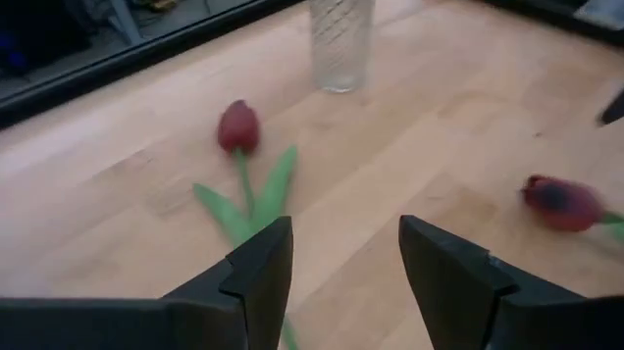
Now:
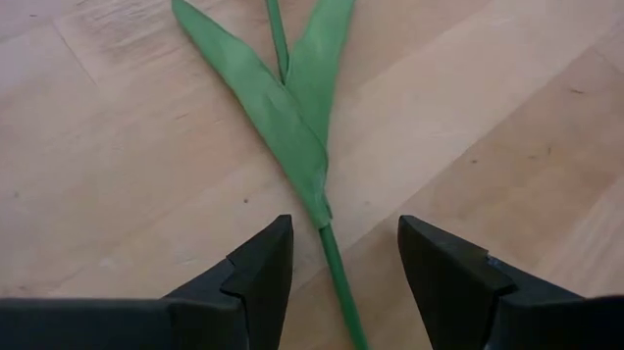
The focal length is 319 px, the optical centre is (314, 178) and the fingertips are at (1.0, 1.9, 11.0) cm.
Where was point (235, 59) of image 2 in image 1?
[227, 212]
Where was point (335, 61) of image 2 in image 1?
[278, 206]
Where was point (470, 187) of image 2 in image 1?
[367, 266]
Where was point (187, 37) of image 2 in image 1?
[202, 204]
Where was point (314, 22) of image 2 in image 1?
[268, 187]
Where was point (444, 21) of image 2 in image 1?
[348, 170]
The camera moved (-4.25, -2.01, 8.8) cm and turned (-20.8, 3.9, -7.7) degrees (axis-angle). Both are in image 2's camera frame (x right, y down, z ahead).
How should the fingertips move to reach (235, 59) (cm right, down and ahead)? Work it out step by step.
In image 1: (227, 212)
Lens distortion: small
Corrected for the turn = (227, 212) rotated by (20.8, -3.9, 7.7) degrees = (204, 79)
Disparity in x = 204 - 235 = -31 px
Pixels from centre = 204 - 314 = -110 px
Depth = (focal length · move right - pixels from centre · move ahead) / disparity = (319 · (-4.25) - (-110) · 8.8) / (-31) = (-1355.75 - (-968)) / (-31) = -387.75 / (-31) = 12.5 cm
Right of the camera = (x - centre x) · depth / focal length = (235 - 314) · 12.5 / 319 = -3.1 cm
Down from the camera = (y - centre y) · depth / focal length = (59 - 178) · 12.5 / 319 = -4.7 cm
From the fingertips = (right, down, depth) - fingertips = (-3.1, -4.7, 12.5) - (1.0, 1.9, 11.0) = (-4.1, -6.6, 1.5) cm
Between the fingers? no
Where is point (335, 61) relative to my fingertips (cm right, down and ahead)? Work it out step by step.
In image 1: (278, 206)
Lens distortion: small
Corrected for the turn = (278, 206) rotated by (20.8, -3.9, 7.7) degrees = (258, 81)
Disparity in x = 258 - 335 = -77 px
Pixels from centre = 258 - 314 = -56 px
Depth = (focal length · move right - pixels from centre · move ahead) / disparity = (319 · (-4.25) - (-56) · 8.8) / (-77) = (-1355.75 - (-492.8)) / (-77) = -862.95 / (-77) = 11.2 cm
Right of the camera = (x - centre x) · depth / focal length = (335 - 314) · 11.2 / 319 = 0.7 cm
Down from the camera = (y - centre y) · depth / focal length = (61 - 178) · 11.2 / 319 = -4.1 cm
From the fingertips = (right, down, depth) - fingertips = (0.7, -4.1, 11.2) - (1.0, 1.9, 11.0) = (-0.3, -6.0, 0.2) cm
Between the fingers? no
